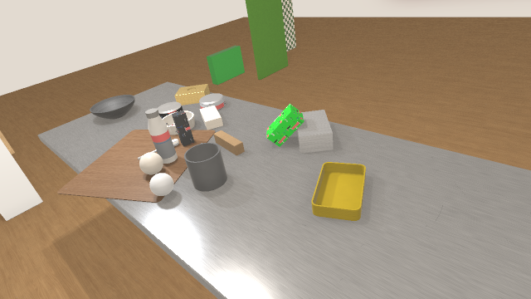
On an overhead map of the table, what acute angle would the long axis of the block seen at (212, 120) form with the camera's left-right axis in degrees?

~71 degrees.

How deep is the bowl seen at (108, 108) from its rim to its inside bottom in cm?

~4.1 centimetres.

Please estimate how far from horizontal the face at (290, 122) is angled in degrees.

~90 degrees.

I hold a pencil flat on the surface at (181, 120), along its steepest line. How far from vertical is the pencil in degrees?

~1 degree.

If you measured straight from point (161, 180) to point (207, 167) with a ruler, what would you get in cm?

~10.2 centimetres.

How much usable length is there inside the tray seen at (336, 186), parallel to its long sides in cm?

~13.3 centimetres.

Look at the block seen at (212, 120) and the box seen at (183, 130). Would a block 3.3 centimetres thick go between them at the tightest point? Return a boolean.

True

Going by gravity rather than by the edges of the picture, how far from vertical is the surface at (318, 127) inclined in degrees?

~90 degrees.

